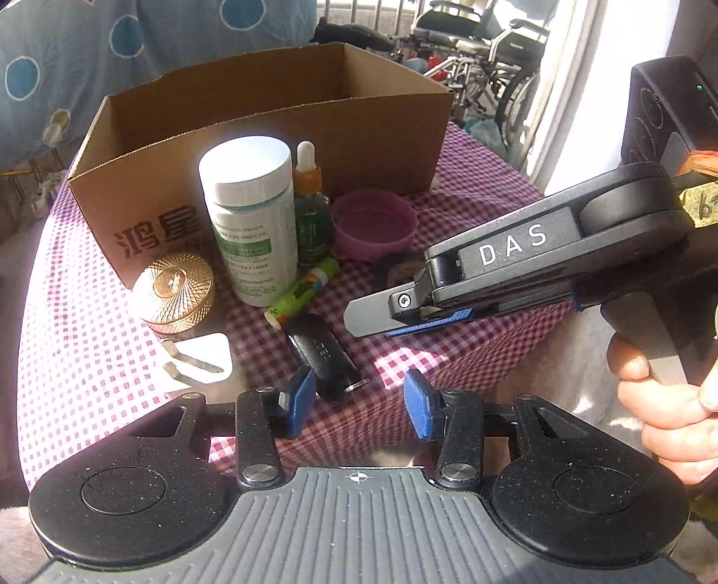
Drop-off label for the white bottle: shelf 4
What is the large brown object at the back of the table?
An open cardboard box
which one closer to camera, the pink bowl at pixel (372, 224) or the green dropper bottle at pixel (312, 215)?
green dropper bottle
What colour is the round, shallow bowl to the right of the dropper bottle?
The bowl is pink.
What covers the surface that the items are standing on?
A checkered cloth
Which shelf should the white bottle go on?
Shelf 4
